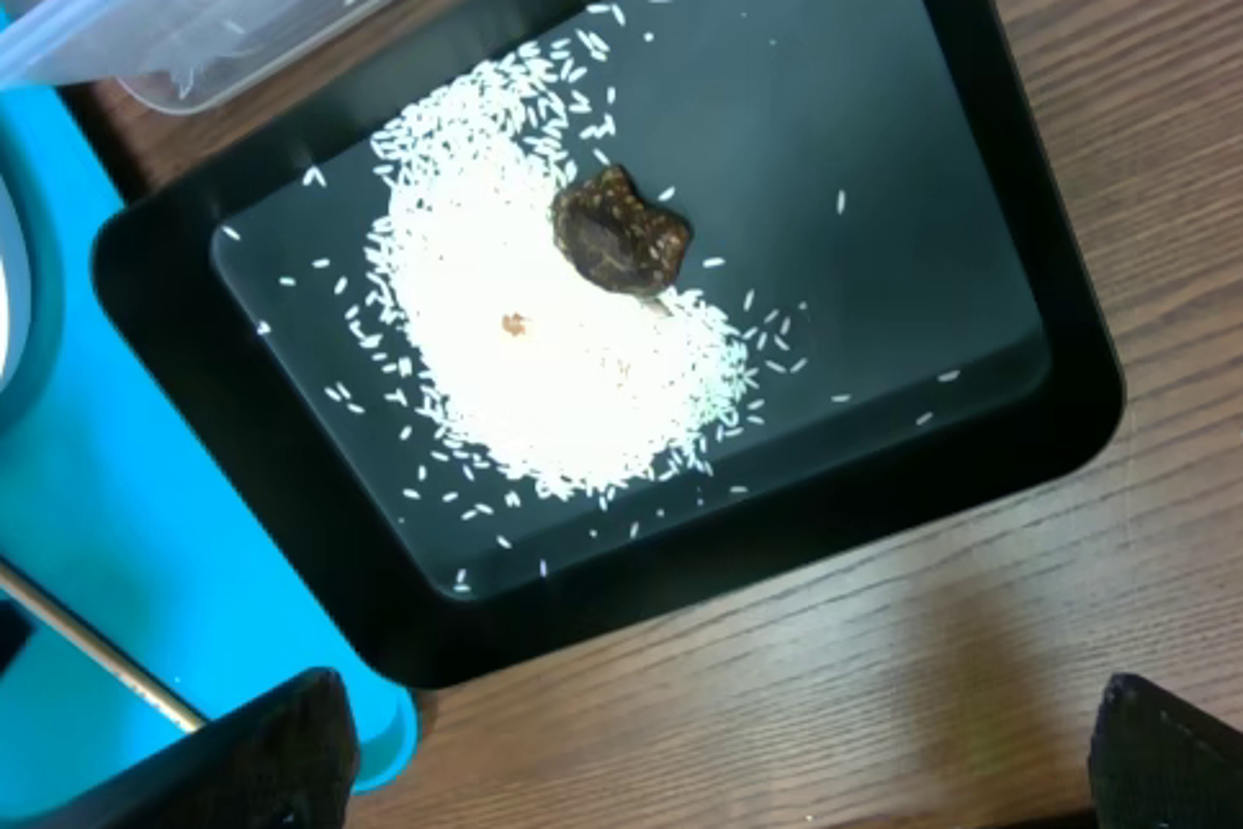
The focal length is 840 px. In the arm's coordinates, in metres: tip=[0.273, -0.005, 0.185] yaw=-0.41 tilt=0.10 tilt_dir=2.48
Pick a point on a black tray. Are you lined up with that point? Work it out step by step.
Black tray: at (804, 106)
Where the gripper would land: (779, 288)
Offset right in the picture ≈ 0.006 m
Offset up in the picture ≈ 0.055 m
Picture right, in the arm's axes = (cos(yaw), sin(yaw)) = (cos(-0.41), sin(-0.41)) = (0.917, -0.399)
Picture up, in the arm's axes = (-sin(yaw), cos(yaw)) = (0.399, 0.917)
Move = offset right × picture right + offset up × picture up = 0.006 × (0.917, -0.399) + 0.055 × (0.399, 0.917) = (0.027, 0.048) m
Target = tip + move = (0.273, -0.005) + (0.027, 0.048) = (0.300, 0.043) m
Distance to move = √(0.027² + 0.048²) = 0.055 m
Lined up (within 0.02 m)? 0.055 ≥ 0.02, so no
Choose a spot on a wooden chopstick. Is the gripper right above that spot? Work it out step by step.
Wooden chopstick: at (173, 701)
Where the gripper would land: (779, 288)
Offset right in the picture ≈ -0.265 m
Offset up in the picture ≈ -0.197 m
Picture right, in the arm's axes = (cos(yaw), sin(yaw)) = (cos(-0.41), sin(-0.41)) = (0.917, -0.399)
Picture up, in the arm's axes = (-sin(yaw), cos(yaw)) = (0.399, 0.917)
Move = offset right × picture right + offset up × picture up = -0.265 × (0.917, -0.399) + (-0.197) × (0.399, 0.917) = (-0.322, -0.075) m
Target = tip + move = (0.273, -0.005) + (-0.322, -0.075) = (-0.049, -0.080) m
Distance to move = √((-0.322)² + (-0.075)²) = 0.331 m
Lined up (within 0.02 m)? 0.331 ≥ 0.02, so no
